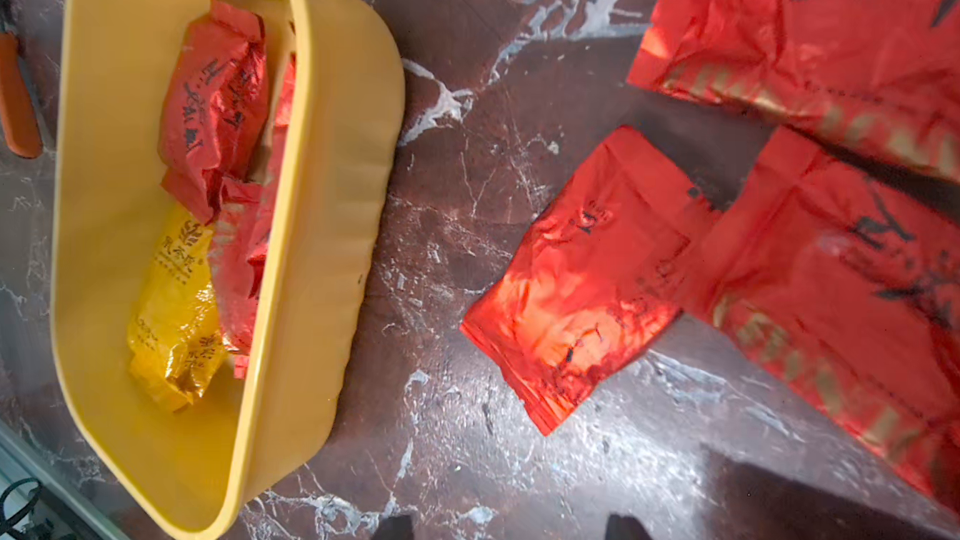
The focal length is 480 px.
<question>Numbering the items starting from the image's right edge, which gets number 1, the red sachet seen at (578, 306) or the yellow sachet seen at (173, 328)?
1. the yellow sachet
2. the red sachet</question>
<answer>2</answer>
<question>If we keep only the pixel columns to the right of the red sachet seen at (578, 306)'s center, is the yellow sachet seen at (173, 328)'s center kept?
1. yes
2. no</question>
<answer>2</answer>
